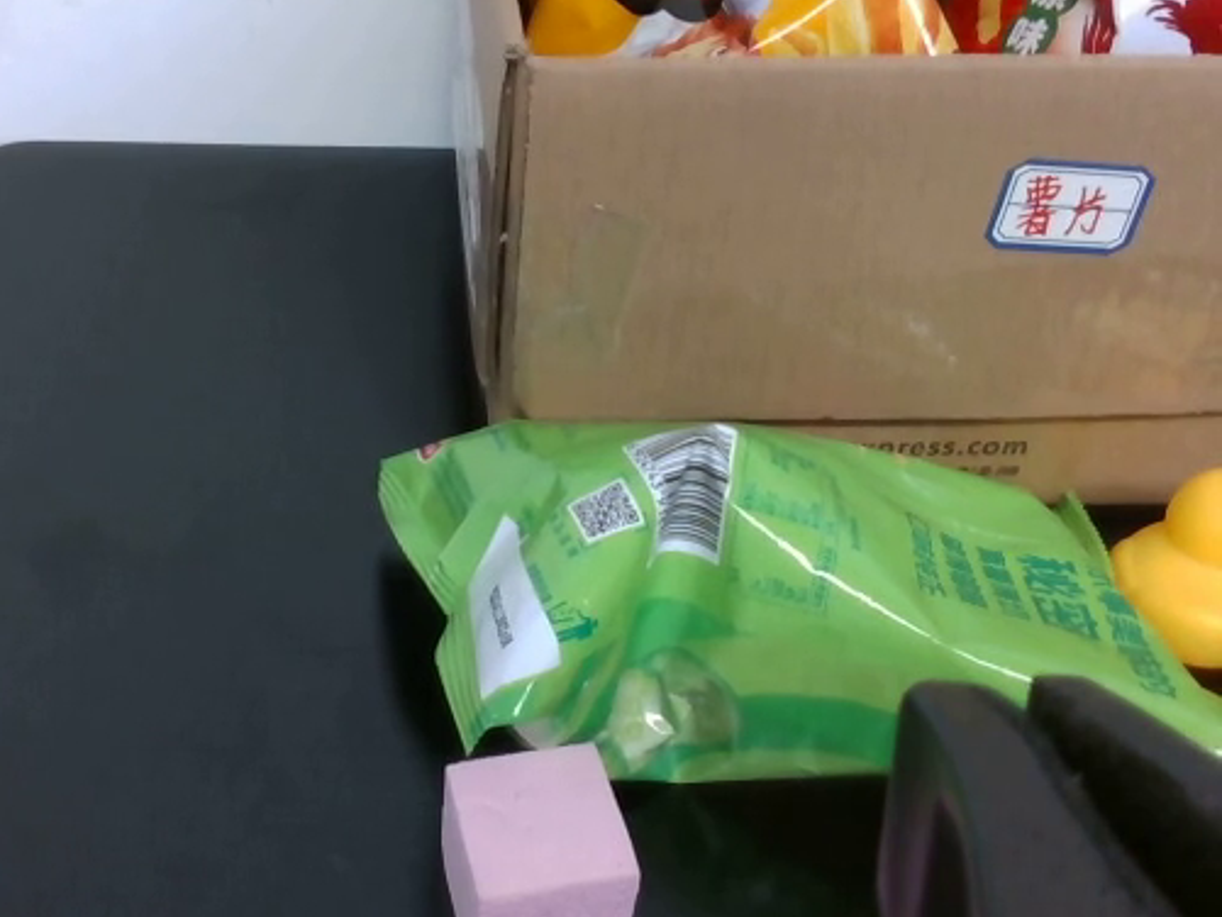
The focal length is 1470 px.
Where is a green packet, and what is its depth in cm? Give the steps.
Position in the image: (762, 601)
Endpoints: (435, 602), (1128, 602)
Span in the image = 1128 - 435 = 693 px
Actual span ~ 17.0 cm
Depth = focal length * actual span / span in the image = 1470 * 17.0 / 693 = 36.1 cm
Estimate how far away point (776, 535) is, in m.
0.354
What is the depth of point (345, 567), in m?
0.437
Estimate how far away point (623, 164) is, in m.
0.370
